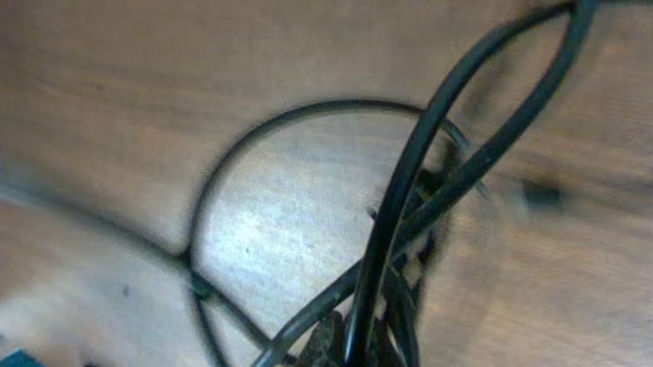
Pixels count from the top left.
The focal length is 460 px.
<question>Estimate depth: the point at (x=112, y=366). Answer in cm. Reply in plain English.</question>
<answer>The z-distance from the camera to the point at (x=112, y=366) is 52.7 cm.</answer>
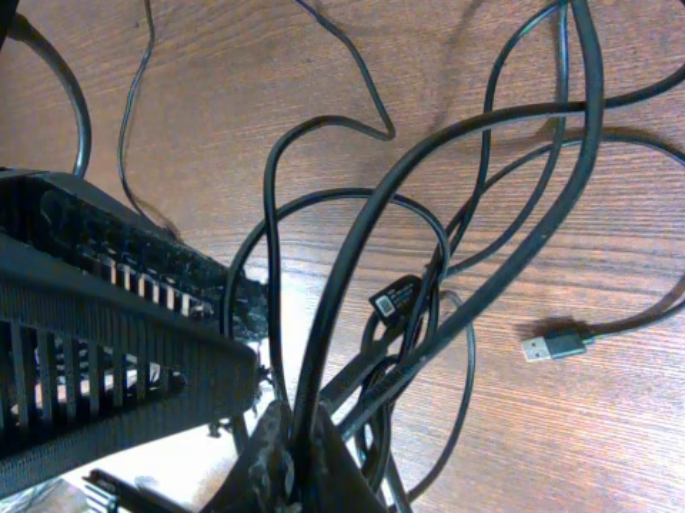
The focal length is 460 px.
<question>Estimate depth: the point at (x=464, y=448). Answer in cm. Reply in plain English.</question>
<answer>The z-distance from the camera to the point at (x=464, y=448) is 31.4 cm.</answer>
